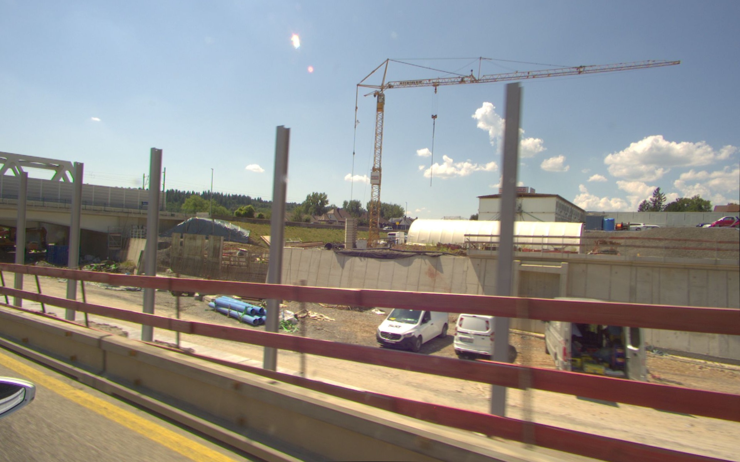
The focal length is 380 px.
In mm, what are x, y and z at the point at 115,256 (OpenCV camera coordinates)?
(-40071, 2838, 59552)

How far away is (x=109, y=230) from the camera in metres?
58.6

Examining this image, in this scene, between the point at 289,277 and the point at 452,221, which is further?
the point at 452,221

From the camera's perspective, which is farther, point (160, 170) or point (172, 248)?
point (172, 248)

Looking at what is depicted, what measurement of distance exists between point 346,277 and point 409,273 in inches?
235

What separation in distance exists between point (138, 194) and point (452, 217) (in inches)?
2406

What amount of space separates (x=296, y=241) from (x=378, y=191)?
3002cm

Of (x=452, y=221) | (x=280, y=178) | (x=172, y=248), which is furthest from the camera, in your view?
(x=452, y=221)

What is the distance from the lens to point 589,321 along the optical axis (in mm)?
14612

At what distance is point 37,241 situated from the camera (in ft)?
234

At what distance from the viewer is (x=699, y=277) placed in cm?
2112

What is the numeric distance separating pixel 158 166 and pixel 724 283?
90.2ft

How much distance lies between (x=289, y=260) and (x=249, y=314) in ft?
55.2

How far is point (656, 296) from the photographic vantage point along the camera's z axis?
2186 cm

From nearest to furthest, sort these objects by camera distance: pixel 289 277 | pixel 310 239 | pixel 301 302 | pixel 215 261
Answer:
pixel 301 302 → pixel 289 277 → pixel 215 261 → pixel 310 239

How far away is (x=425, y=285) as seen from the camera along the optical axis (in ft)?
95.7

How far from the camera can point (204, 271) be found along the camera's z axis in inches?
1903

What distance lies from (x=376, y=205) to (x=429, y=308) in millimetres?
33957

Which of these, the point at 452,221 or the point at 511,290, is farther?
the point at 452,221

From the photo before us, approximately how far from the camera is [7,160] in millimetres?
66623

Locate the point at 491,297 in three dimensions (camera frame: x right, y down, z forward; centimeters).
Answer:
(850, 396, 2647)

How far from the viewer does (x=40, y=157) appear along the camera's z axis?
62291 mm

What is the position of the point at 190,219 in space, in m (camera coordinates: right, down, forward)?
(-30.84, -3.07, 64.68)
